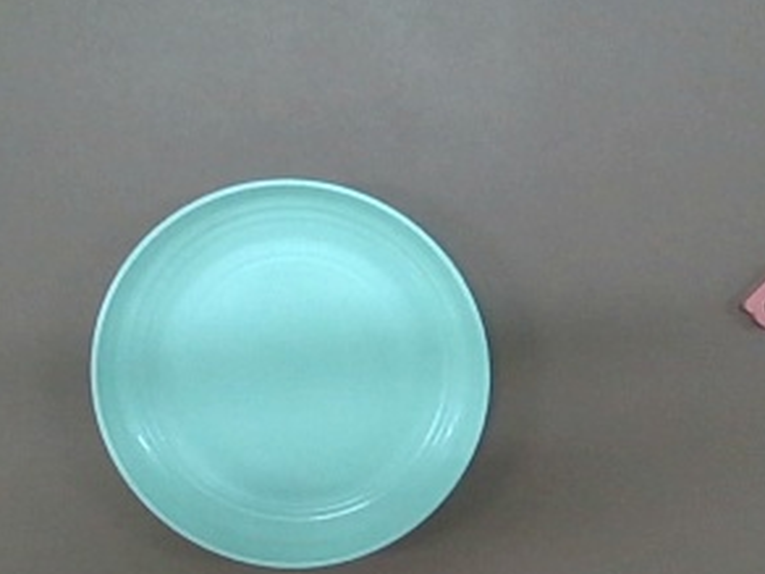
Does the green plate surpass 400mm in width? Yes or no? no
I'd like the distance from the camera to the green plate. 527mm
